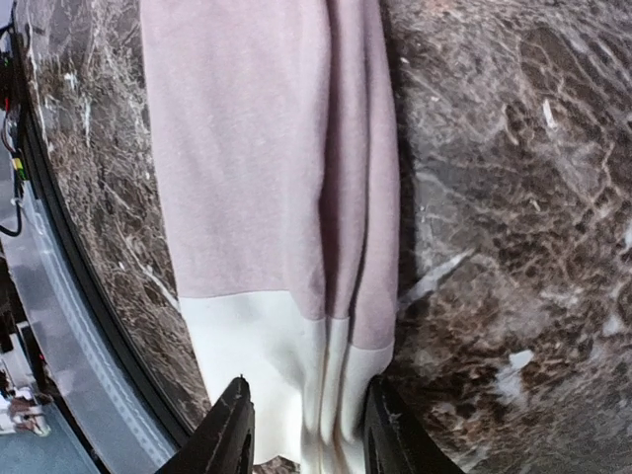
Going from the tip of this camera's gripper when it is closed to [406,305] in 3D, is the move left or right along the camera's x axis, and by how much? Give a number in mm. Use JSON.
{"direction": "right", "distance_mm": 25}

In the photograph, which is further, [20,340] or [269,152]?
[20,340]

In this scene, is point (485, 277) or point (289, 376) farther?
point (289, 376)

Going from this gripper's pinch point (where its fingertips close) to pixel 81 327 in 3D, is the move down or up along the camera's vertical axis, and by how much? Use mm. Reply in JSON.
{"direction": "down", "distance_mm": 26}

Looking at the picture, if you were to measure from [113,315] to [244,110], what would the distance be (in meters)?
0.175

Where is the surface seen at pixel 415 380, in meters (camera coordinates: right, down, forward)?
(0.030, 0.040, 0.086)

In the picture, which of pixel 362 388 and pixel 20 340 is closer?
pixel 362 388

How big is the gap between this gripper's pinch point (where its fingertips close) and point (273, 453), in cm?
4.9

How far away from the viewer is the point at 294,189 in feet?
0.276

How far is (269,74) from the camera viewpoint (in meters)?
0.084

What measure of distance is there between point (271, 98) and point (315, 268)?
0.154 ft

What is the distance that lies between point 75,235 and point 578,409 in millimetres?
284

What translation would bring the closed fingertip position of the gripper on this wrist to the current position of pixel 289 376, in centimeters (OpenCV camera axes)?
(-0.6, -0.7, 0.9)

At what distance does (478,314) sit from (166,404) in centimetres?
19.2

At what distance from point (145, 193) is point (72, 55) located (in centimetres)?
13.8

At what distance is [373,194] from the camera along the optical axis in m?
0.076

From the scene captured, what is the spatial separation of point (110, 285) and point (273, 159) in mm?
158

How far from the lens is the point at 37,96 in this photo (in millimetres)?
229

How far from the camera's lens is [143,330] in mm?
171

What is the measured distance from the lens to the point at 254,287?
0.102m

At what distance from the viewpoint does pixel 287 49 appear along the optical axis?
0.079 m

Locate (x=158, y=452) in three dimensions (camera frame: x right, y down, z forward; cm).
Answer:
(-12.0, 17.4, 21.7)

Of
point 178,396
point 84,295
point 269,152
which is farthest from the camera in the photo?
point 84,295

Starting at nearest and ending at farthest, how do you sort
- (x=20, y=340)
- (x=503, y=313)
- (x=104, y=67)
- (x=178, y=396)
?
(x=503, y=313)
(x=104, y=67)
(x=178, y=396)
(x=20, y=340)

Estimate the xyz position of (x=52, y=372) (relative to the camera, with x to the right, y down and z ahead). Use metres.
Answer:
(-0.479, 0.255, 0.479)

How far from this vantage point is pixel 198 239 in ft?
0.360

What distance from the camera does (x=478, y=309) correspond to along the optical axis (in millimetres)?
73
